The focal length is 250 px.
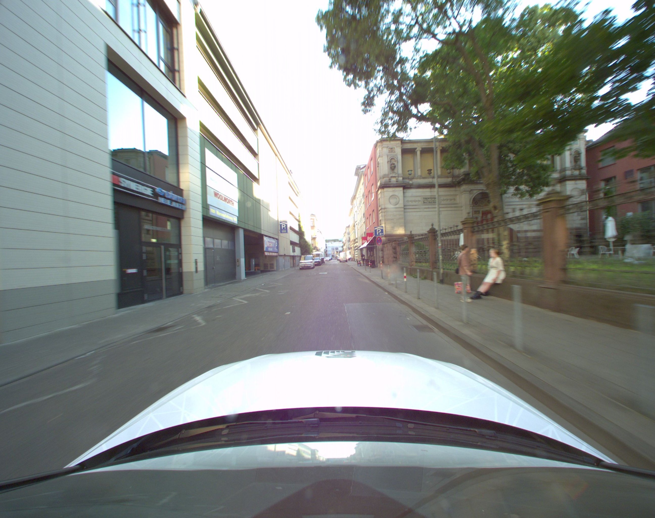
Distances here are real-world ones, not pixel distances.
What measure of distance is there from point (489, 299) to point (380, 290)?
4691 millimetres

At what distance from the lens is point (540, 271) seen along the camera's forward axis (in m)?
5.82

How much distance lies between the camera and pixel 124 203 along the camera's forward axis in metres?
8.50

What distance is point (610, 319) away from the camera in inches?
167

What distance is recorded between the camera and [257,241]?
97.6 feet

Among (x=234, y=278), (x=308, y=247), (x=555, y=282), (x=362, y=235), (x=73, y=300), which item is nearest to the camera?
(x=555, y=282)

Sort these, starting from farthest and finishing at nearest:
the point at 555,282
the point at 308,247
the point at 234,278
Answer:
the point at 308,247, the point at 234,278, the point at 555,282

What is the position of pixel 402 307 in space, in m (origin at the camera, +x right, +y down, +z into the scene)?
(2.09, 1.46, 7.24)

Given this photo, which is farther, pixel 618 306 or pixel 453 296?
pixel 453 296

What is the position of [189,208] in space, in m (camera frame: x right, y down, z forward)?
(-6.83, -2.33, 11.71)

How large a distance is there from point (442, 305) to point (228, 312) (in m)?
6.12

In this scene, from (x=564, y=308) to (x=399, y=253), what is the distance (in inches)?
550

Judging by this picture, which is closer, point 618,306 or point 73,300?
point 618,306

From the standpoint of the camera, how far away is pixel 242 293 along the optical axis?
38.8 ft

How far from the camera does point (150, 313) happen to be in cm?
781

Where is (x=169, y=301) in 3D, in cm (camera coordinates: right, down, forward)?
(-634, 169, 956)

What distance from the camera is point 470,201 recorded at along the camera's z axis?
78.7 feet

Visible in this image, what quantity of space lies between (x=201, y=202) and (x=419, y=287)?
11487 mm

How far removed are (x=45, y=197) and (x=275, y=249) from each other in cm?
2354

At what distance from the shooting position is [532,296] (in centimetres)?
594

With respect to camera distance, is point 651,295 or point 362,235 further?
point 362,235

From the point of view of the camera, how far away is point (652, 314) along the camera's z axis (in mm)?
3697

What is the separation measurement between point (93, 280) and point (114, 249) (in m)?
1.13
